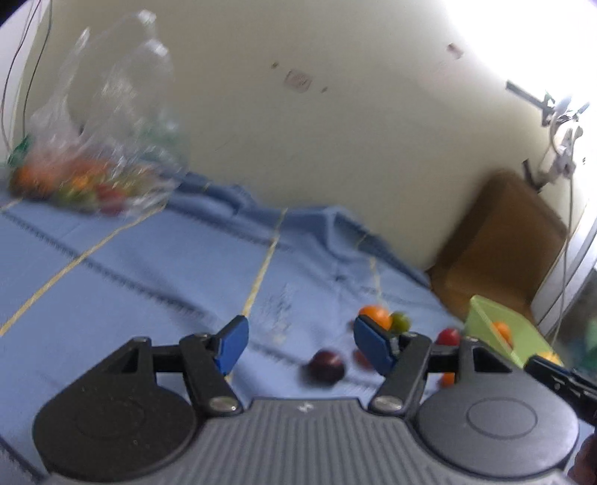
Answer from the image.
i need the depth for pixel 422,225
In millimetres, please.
450
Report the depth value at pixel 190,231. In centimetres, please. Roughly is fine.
30
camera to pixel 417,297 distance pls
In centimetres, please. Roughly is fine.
38
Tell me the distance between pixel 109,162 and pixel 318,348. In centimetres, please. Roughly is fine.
29
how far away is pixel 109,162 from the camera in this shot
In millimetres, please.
238
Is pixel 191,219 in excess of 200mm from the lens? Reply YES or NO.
YES
